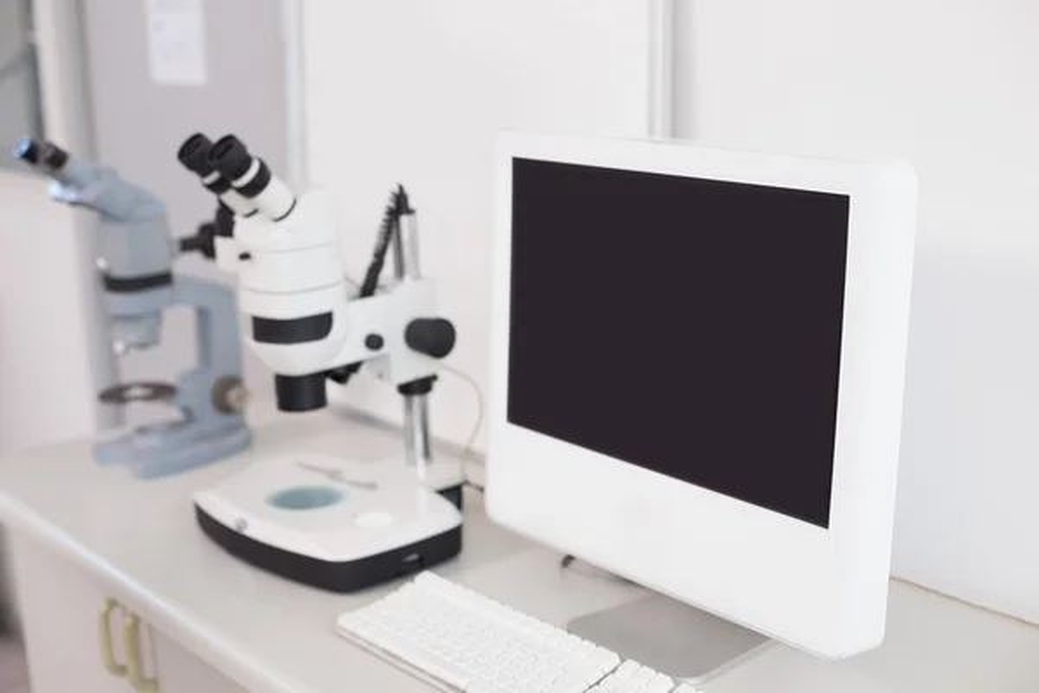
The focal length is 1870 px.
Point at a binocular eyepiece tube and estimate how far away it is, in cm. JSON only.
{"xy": [238, 174], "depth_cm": 170.9}
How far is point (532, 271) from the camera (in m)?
1.66
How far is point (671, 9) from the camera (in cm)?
181.8
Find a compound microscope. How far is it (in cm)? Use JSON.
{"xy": [314, 352], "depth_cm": 181.8}
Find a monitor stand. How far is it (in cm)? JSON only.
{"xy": [671, 638], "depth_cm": 163.6}
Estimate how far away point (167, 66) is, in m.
2.56
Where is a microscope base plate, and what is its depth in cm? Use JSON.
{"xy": [333, 520], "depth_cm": 177.5}
